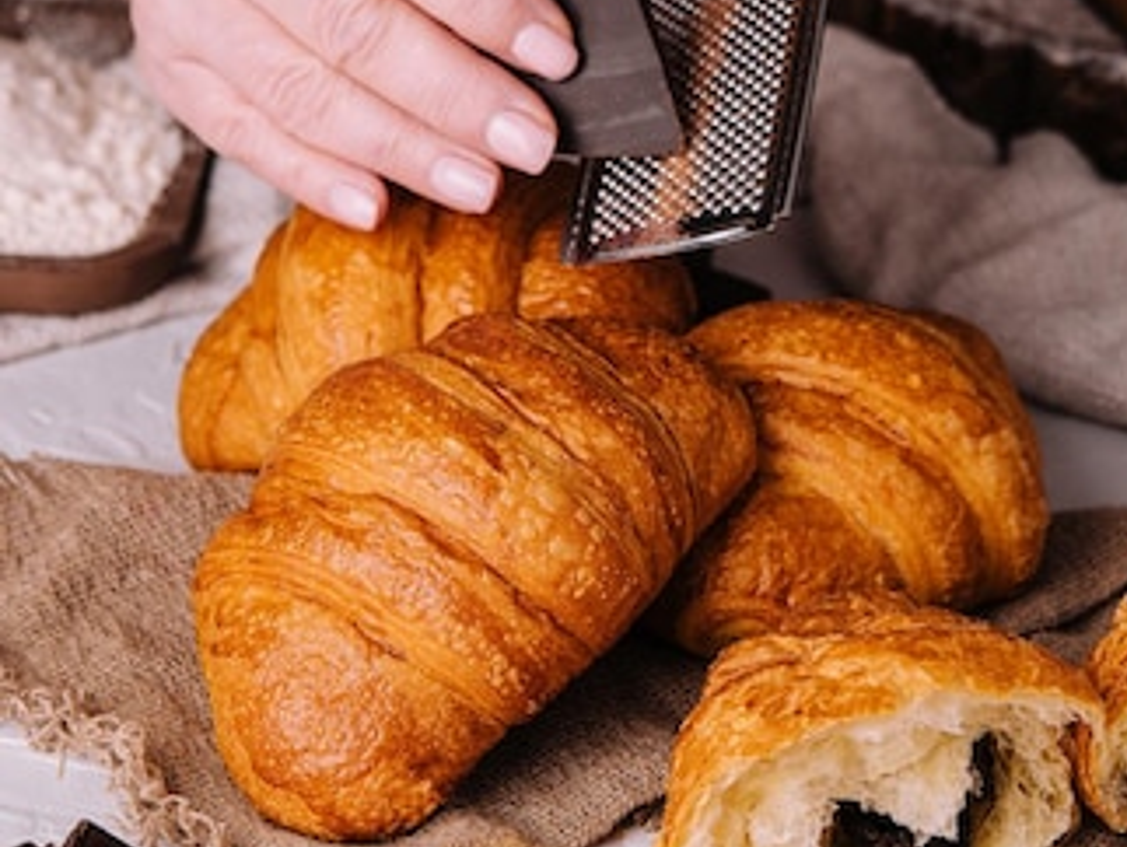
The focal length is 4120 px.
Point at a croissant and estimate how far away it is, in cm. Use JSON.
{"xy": [453, 554], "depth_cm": 90.2}
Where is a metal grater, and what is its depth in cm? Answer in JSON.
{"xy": [726, 26], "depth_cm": 99.6}
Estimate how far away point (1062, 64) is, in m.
1.26
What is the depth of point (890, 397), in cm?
98.5
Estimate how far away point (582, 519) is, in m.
0.91
